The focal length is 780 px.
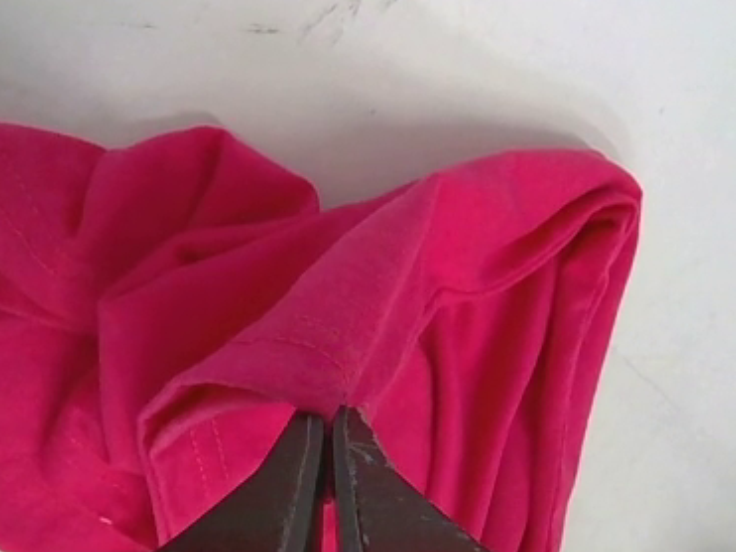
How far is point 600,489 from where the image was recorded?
1.075 feet

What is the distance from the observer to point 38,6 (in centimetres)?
18.7

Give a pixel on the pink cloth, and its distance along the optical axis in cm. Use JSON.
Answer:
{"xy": [96, 304], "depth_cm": 19.7}

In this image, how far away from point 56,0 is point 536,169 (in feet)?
0.47

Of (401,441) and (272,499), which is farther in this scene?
(401,441)

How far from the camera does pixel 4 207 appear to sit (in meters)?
0.18

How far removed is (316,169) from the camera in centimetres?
23.1

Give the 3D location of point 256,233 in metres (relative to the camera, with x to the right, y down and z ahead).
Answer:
(-0.030, -0.011, 0.211)

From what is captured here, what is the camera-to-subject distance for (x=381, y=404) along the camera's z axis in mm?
251

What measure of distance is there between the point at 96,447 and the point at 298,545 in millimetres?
143

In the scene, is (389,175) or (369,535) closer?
(369,535)

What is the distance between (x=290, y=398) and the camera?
0.497 ft

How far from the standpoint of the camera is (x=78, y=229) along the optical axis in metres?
0.19

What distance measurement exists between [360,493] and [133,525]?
0.486ft

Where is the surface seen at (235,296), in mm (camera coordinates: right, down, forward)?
(-35, 6, 205)

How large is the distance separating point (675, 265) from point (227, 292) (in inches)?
7.46

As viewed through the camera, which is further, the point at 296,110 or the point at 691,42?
the point at 691,42

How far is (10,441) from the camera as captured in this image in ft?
0.68
